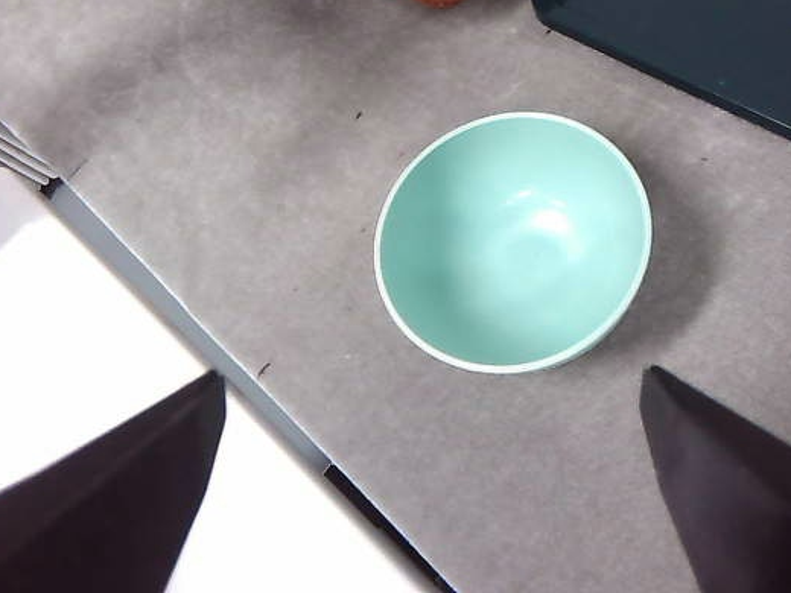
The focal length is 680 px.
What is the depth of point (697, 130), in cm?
34.2
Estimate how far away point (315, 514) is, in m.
0.330
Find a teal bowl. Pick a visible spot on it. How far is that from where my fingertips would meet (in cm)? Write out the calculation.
Where the fingertips would meet: pixel (438, 390), depth ≈ 12.3 cm
Teal bowl: pixel (514, 234), depth ≈ 34.6 cm
Forward = object depth - fingertip depth = 34.6 - 12.3 = 22.3 cm
Right of the fingertips ≈ 4.0 cm
Down from the fingertips ≈ -2.5 cm
Total distance = sqrt(forward^2 + right^2 + down^2) = sqrt(22.3^2 + 4.0^2 + (-2.5)^2) = 22.8 cm
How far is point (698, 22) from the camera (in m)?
0.361
